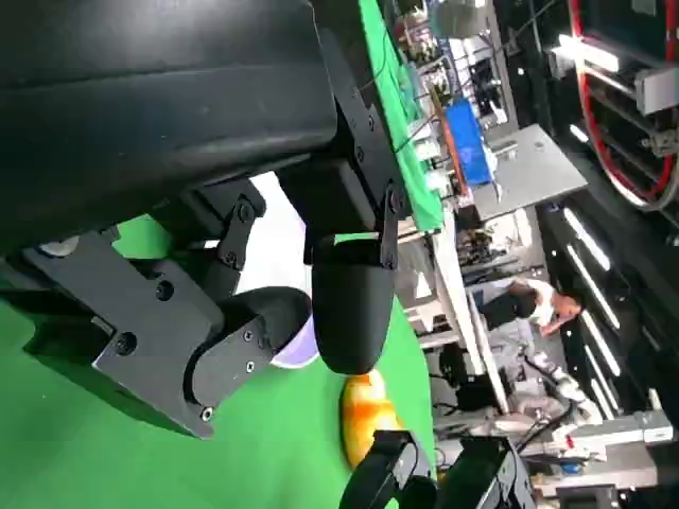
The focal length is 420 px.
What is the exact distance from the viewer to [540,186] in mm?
1434

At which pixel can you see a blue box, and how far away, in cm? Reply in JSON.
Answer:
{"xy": [467, 143], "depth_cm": 117.2}

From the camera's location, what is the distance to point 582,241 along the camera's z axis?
5.452m

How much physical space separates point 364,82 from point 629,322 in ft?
18.043

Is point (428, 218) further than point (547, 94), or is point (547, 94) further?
point (547, 94)

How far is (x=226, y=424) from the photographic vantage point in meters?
0.245

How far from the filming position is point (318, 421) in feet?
1.155

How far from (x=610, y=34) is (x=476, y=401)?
449.7cm

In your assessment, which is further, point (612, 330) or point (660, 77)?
point (612, 330)

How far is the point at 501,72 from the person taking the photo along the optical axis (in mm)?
5621

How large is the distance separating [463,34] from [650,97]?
3380 mm

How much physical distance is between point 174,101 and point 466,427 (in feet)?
10.198

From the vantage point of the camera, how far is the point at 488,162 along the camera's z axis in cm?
119.2

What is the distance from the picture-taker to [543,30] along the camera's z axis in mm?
5344

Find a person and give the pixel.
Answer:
(536, 302)

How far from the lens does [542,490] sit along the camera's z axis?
113.39 inches

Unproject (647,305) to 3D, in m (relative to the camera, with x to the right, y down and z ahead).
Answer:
(3.456, 0.572, 4.723)

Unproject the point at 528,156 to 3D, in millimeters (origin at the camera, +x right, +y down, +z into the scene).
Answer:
(700, -382, 1587)

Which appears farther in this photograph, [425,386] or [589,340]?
[589,340]
